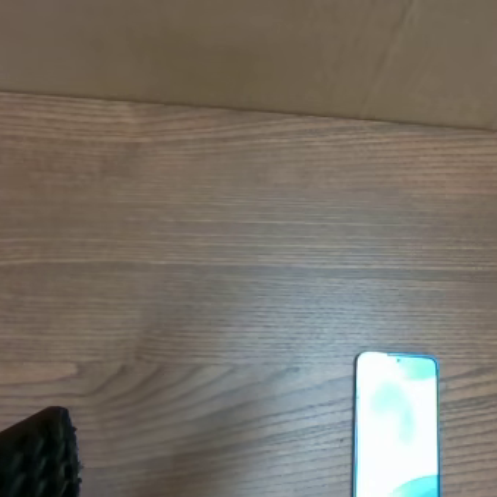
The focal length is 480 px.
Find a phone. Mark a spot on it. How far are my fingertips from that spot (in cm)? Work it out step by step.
Where the fingertips would meet: pixel (301, 433), depth ≈ 9.5 cm
Phone: pixel (398, 484), depth ≈ 40.3 cm
Forward = object depth - fingertip depth = 40.3 - 9.5 = 30.8 cm
Right of the fingertips ≈ 7.9 cm
Down from the fingertips ≈ 15.3 cm
Straight-line distance = √(forward² + right² + down²) = √(30.8² + 7.9² + 15.3²) = 35.3 cm
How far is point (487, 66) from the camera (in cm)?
43.1
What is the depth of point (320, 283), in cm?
44.9
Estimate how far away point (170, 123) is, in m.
0.47
